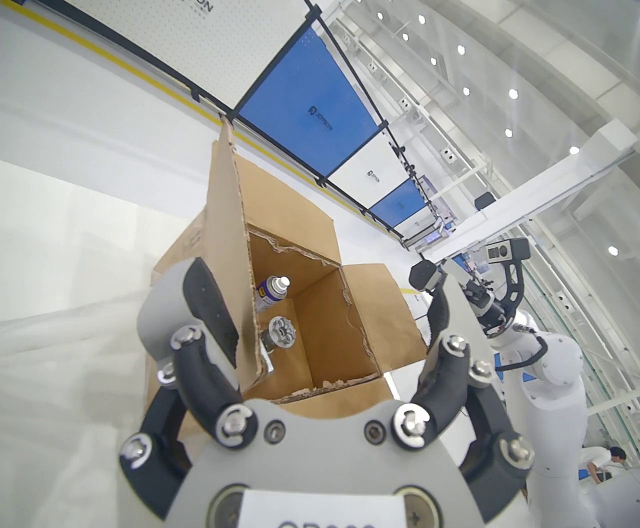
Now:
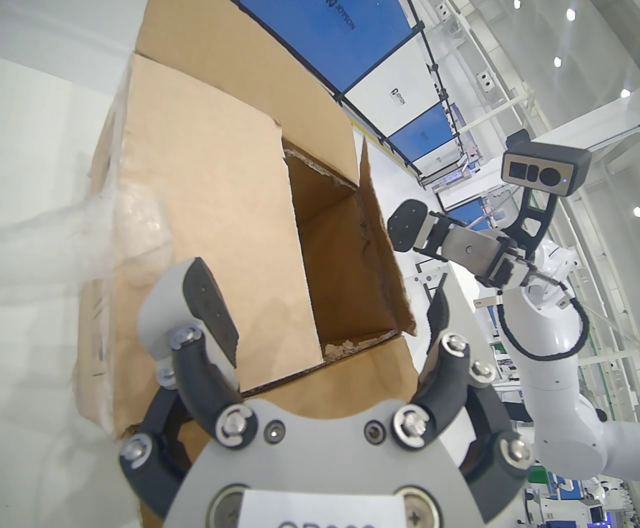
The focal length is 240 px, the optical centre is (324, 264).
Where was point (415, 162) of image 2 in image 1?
[396, 227]
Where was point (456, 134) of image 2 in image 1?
[428, 202]
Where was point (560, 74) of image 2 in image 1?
[513, 142]
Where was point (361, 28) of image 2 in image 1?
[338, 128]
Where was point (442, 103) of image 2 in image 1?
[411, 178]
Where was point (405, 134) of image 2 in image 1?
[383, 205]
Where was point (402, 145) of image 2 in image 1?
[382, 214]
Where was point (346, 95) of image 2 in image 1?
[329, 178]
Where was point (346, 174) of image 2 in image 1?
[330, 256]
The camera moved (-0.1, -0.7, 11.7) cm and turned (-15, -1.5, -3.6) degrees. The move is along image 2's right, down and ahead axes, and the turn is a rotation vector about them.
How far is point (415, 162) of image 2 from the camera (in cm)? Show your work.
Same point in image 1: (396, 227)
Lens distortion: small
With the camera's turn undone = (396, 227) rotated by (15, 1.5, 3.6) degrees = (413, 163)
Disparity in x = 413 - 415 = -2 px, too small to triangulate
Estimated depth: about 449.5 cm
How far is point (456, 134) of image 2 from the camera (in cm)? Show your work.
Same point in image 1: (428, 202)
Lens distortion: small
With the camera's turn undone = (428, 202) rotated by (15, 1.5, 3.6) degrees = (454, 135)
Disparity in x = 454 - 456 = -2 px, too small to triangulate
Estimated depth: about 397.2 cm
